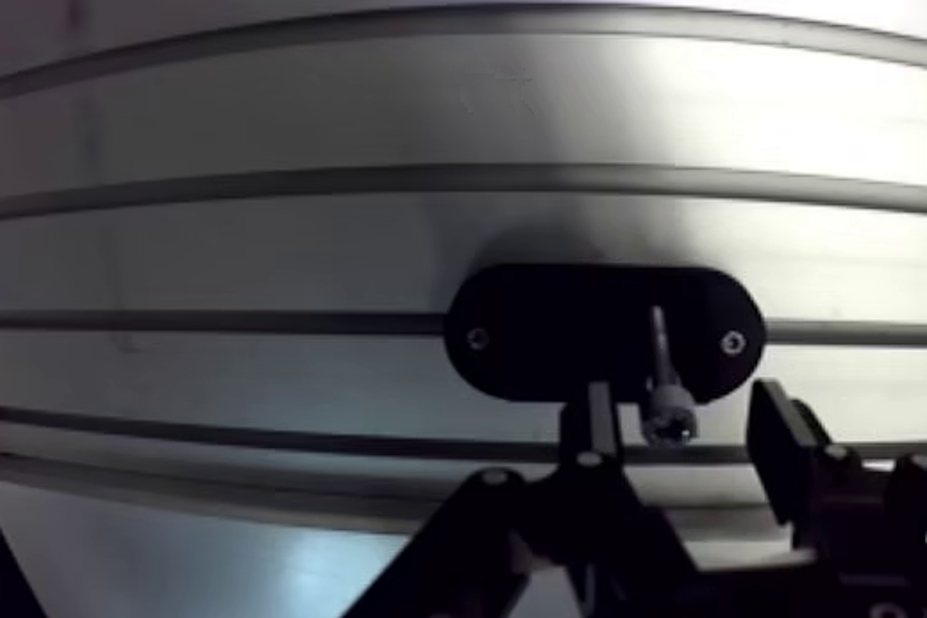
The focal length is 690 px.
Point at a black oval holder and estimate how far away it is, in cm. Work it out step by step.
Location: (542, 331)
Edges: (443, 331), (766, 335)
Size in the image = sqrt((766 - 443)^2 + (335 - 331)^2) = 323 px
Real size: about 10.5 cm
Depth = focal length * real size / size in the image = 690 * 10.5 / 323 = 22.4 cm
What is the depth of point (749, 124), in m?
0.198
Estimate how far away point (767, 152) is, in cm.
20.1
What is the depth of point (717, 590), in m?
0.093
